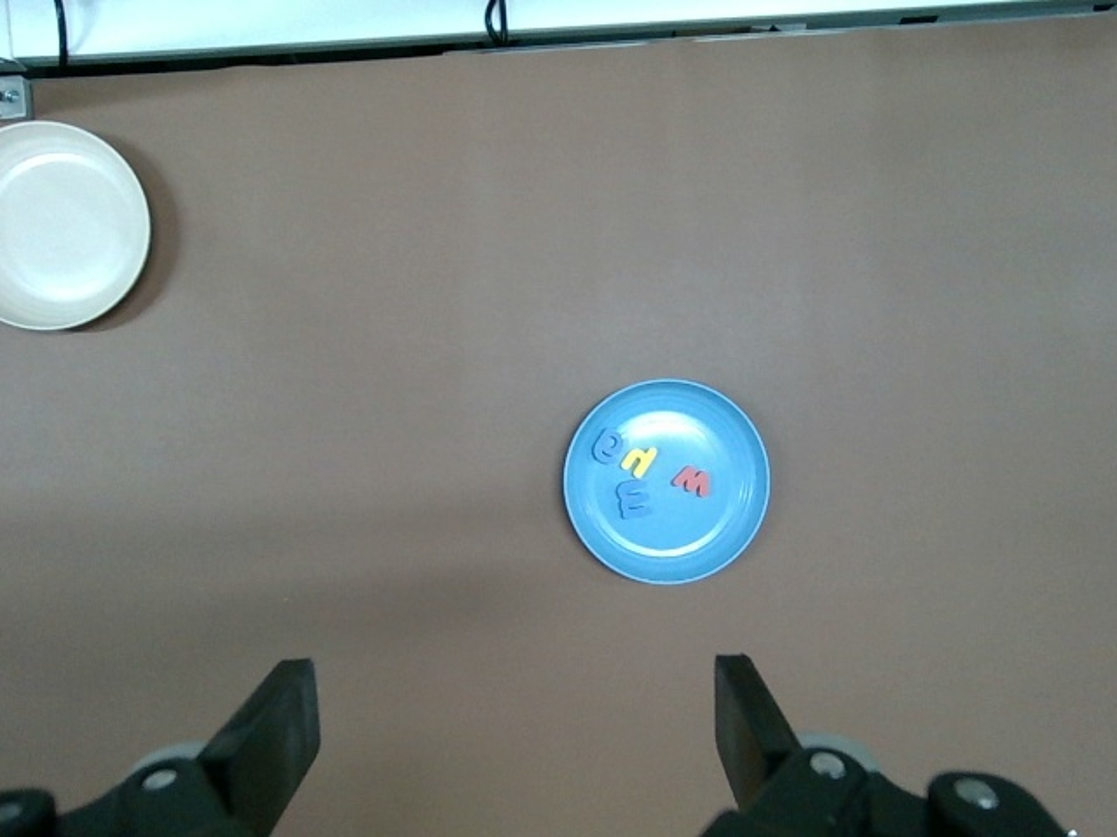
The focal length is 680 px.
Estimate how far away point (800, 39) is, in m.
0.66
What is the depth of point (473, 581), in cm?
66.9
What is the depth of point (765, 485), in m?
0.65
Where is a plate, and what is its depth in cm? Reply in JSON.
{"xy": [665, 475], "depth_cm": 66.3}
